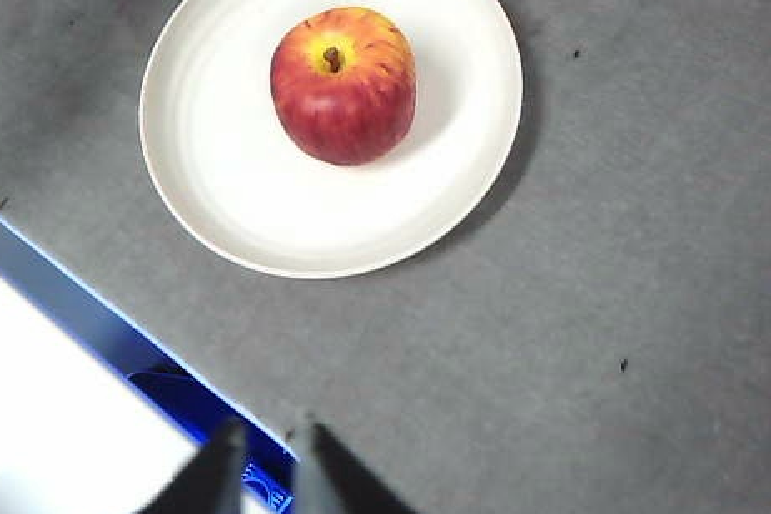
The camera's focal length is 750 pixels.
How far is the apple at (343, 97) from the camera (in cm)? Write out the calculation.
Real size ≈ 7.3 cm
Edge pixels: (343, 7), (343, 163)
Size in the image = 163 - 7 = 156 px
Distance from the camera = focal length · real size / size in the image = 750 · 7.3 / 156 = 35.1 cm
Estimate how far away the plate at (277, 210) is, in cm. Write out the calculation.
Real size ≈ 20.0 cm
Edge pixels: (140, 100), (520, 100)
Size in the image = 520 - 140 = 380 px
Distance from the camera = focal length · real size / size in the image = 750 · 20.0 / 380 = 39.5 cm
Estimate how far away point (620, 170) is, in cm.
37.6
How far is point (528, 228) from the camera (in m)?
0.379
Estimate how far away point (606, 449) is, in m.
0.349
